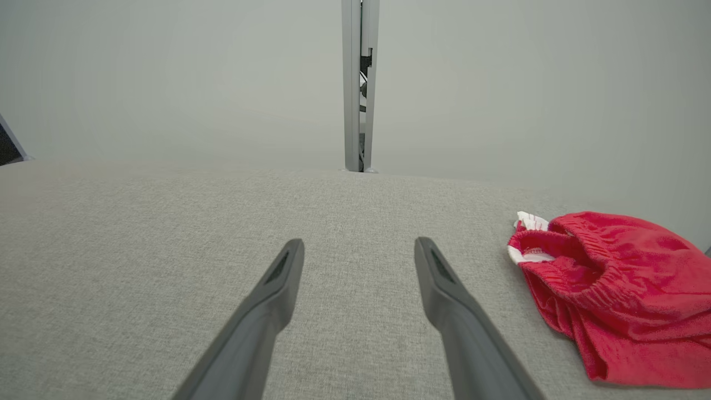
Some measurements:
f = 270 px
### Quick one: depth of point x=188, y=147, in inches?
26.3 in

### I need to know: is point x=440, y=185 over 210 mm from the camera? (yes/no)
yes

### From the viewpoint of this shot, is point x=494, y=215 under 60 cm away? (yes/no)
yes

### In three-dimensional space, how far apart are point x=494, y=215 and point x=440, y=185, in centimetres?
8.1 cm

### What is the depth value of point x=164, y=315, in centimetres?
18.7 cm

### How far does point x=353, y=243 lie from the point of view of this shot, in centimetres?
25.4 cm

